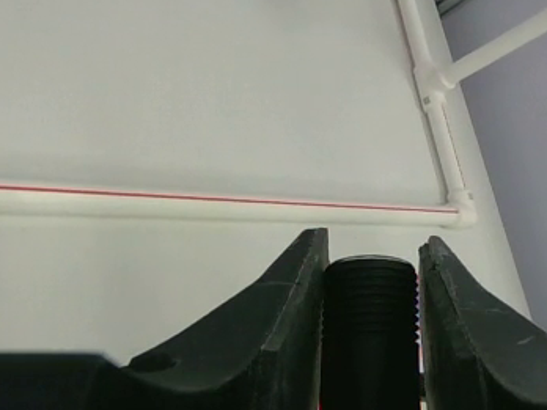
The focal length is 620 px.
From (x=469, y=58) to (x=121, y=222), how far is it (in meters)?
0.503

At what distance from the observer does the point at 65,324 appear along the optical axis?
1.499ft

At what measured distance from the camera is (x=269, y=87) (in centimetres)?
66.6

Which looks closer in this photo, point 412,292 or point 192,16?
point 412,292

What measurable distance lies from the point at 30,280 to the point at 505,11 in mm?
796

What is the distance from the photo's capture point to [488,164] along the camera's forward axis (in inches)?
36.94

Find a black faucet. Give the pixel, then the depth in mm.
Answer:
(374, 329), 124 mm

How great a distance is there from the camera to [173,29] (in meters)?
0.612

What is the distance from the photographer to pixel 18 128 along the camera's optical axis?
488 millimetres

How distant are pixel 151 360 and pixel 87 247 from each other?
0.424 meters

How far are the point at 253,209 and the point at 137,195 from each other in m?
0.115

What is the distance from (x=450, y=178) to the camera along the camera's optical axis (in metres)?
0.794

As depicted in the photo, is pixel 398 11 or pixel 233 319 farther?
pixel 398 11

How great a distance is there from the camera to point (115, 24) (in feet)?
1.880

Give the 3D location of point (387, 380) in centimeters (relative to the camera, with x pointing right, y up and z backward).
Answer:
(2.3, -3.5, -12.1)

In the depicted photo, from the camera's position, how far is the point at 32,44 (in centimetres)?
51.8

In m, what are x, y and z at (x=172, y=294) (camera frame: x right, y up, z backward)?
(-0.079, -0.071, -0.512)

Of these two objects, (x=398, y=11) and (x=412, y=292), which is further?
(x=398, y=11)
